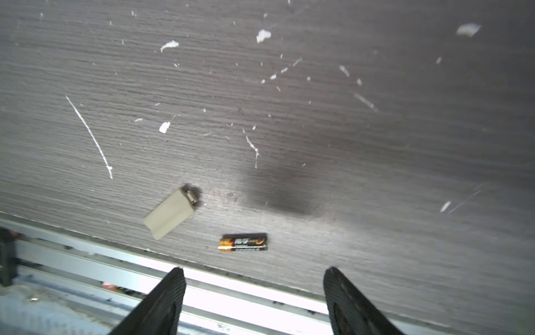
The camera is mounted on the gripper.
Q1. If I push the cover at (170,213) from its left side, will it move toward the centre or away from the centre of the photo?
A1. toward the centre

Q2. Sorting detections by x ascending, would the cover at (170,213) come after or before an object sitting exactly at the image centre?
A2. before

